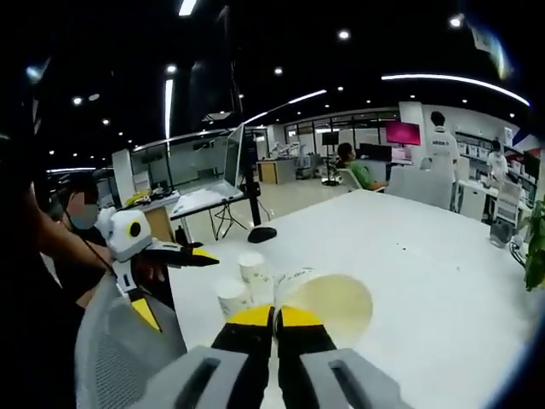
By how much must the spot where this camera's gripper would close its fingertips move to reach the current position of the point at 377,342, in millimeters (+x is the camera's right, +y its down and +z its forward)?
(167, 153, 86)

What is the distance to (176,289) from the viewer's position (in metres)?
0.401

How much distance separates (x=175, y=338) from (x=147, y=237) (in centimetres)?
21.1

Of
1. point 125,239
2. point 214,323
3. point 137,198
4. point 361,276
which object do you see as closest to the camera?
point 125,239

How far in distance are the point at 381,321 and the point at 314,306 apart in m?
0.259

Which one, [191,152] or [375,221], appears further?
[191,152]

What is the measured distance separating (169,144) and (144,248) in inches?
246.27

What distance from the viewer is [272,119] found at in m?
5.220

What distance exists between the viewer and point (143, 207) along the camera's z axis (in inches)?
62.59

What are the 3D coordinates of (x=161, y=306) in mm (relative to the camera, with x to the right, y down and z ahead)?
(-248, 192, 308)

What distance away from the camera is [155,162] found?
16.363 ft

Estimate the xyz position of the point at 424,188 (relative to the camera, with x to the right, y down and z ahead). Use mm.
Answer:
(910, -188, 781)

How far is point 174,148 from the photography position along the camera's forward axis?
502.1cm

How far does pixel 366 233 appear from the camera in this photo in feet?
1.898

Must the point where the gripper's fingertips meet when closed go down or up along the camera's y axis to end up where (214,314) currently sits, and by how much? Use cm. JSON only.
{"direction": "down", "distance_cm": 14.3}

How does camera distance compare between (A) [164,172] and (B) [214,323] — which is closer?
(B) [214,323]

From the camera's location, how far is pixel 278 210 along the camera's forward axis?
10.293ft

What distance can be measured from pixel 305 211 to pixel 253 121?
5440mm

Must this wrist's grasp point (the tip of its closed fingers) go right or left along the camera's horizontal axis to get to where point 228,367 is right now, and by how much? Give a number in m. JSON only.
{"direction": "left", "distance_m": 0.027}

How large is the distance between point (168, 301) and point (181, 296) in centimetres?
3.9

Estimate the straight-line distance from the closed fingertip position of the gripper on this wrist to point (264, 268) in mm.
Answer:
239

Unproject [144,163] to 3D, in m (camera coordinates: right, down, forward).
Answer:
(-4.482, -1.981, 4.843)

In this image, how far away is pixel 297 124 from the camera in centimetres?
538.7

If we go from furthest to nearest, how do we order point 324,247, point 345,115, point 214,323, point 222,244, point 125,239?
point 345,115 > point 222,244 > point 324,247 > point 214,323 > point 125,239

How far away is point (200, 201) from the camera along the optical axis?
63.5cm

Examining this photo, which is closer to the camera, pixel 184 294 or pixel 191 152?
pixel 184 294

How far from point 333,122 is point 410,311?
6.001m
